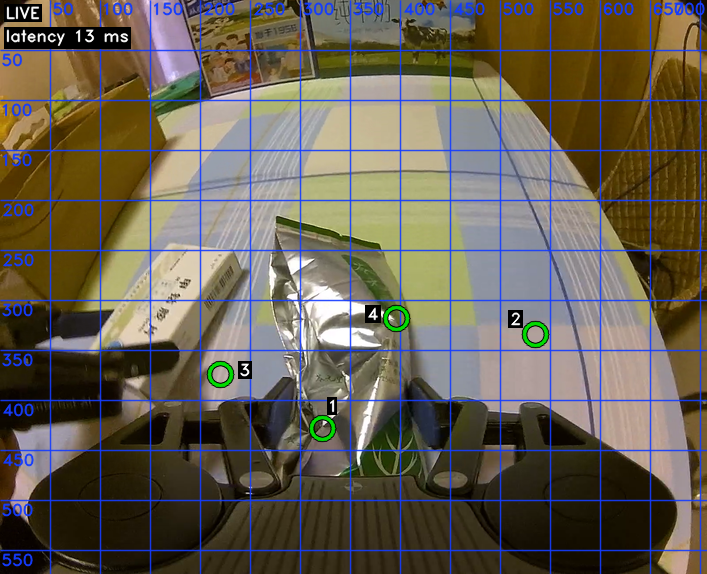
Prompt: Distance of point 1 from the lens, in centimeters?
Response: 11.1 cm or so.

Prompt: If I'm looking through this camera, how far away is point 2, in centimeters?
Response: About 19.5 cm.

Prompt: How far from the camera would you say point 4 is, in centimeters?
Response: I'd say 13.7 cm.

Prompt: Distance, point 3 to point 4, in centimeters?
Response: 12.9 cm

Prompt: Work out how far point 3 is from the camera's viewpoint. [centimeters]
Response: Point 3 sits about 20.1 cm away.

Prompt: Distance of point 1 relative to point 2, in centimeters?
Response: Straight line: 15.7 cm.

